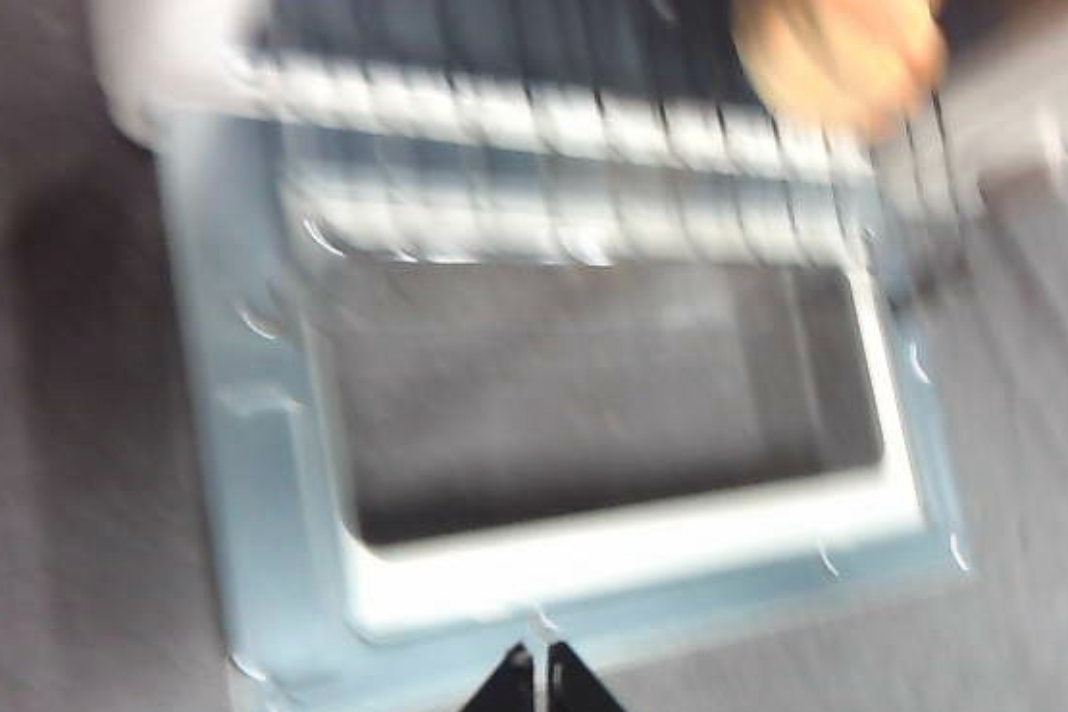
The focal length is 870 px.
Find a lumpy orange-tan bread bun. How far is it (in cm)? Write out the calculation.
Pixel: (849, 64)
Opposite edges: (745, 68), (941, 68)
Span in the image = 941 - 745 = 196 px
Real span: about 7.0 cm
Distance from the camera = focal length * real span / span in the image = 870 * 7.0 / 196 = 31.1 cm
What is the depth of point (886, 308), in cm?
43.0
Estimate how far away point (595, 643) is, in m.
0.266
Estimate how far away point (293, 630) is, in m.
0.230
